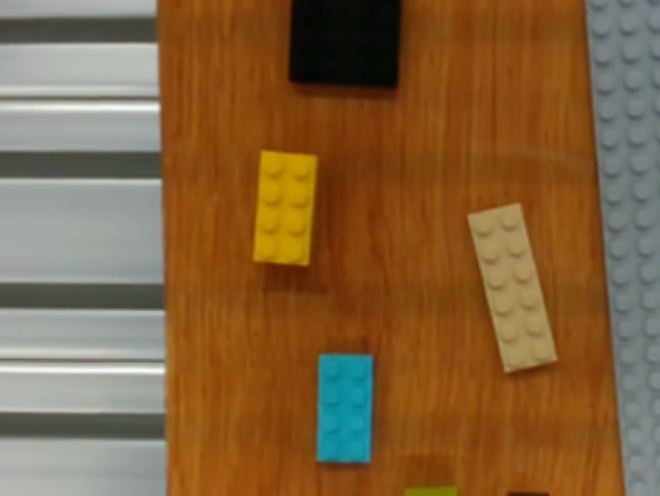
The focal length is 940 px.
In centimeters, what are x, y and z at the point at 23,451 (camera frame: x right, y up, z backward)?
(-9.4, -6.3, -30.5)

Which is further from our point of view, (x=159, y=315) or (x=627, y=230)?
(x=159, y=315)

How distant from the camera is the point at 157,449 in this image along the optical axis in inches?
11.76

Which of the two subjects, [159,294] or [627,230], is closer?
[627,230]

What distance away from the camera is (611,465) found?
0.275 meters

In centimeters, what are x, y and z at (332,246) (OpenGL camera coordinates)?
(0.1, 0.0, -28.5)

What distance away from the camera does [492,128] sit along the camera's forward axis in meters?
0.275

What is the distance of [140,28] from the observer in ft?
0.958

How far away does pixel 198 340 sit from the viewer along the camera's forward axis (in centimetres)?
29.4

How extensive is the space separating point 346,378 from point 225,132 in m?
0.082

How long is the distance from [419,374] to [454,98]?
0.083 m

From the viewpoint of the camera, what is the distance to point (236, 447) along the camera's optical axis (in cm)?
29.3

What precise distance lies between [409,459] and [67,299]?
11.6 cm

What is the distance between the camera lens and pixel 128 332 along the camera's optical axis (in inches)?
11.73

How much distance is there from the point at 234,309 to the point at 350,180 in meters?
0.053

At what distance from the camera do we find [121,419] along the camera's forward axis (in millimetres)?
300

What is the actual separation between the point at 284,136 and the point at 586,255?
0.318ft

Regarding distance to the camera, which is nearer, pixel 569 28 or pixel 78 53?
pixel 569 28

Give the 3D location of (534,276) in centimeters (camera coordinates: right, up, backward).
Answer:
(6.0, -0.8, -27.1)

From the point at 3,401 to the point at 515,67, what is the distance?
0.187 meters

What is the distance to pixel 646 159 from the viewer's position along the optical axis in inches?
10.46
